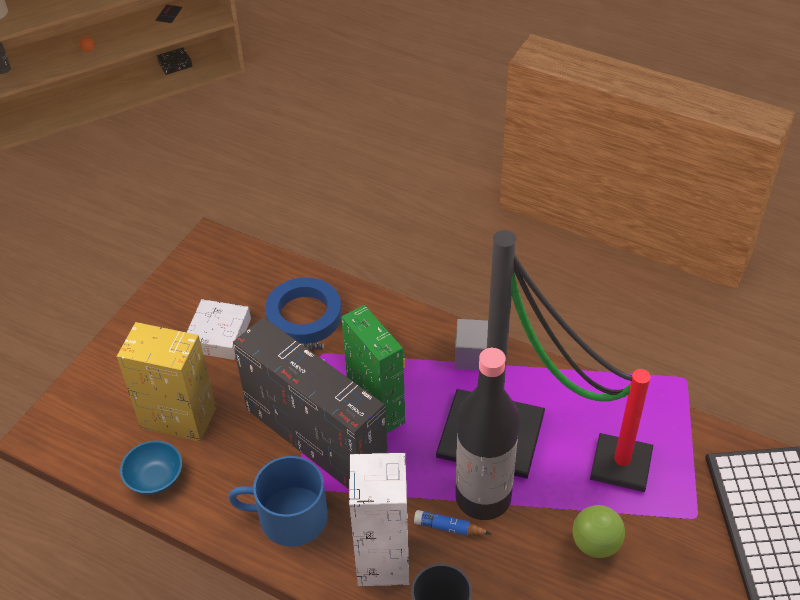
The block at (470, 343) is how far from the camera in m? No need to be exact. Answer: 1.7m.
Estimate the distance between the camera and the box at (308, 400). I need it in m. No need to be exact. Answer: 1.5m.
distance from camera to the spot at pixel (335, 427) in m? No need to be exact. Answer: 1.5m.
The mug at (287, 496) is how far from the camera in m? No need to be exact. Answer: 1.5m.
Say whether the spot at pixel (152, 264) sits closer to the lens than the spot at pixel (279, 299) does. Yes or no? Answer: No.
